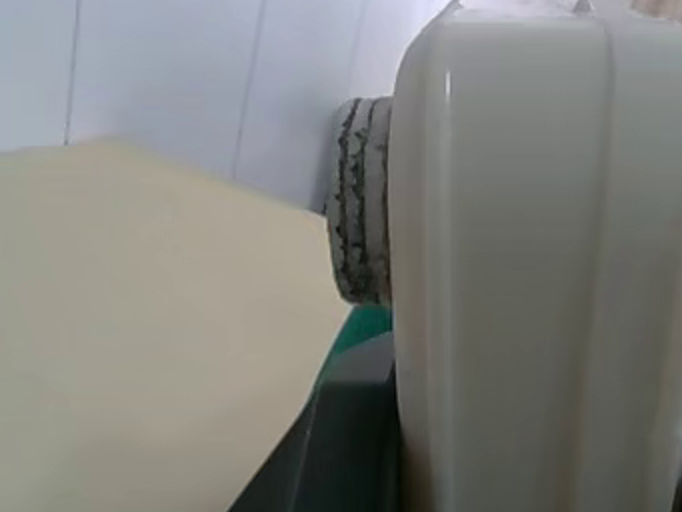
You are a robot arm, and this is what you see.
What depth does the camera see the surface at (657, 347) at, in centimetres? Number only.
6
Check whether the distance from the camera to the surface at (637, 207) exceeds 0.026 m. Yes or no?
yes
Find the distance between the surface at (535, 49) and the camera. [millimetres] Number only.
63
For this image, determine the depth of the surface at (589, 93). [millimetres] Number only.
62
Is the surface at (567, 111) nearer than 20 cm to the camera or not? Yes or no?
yes
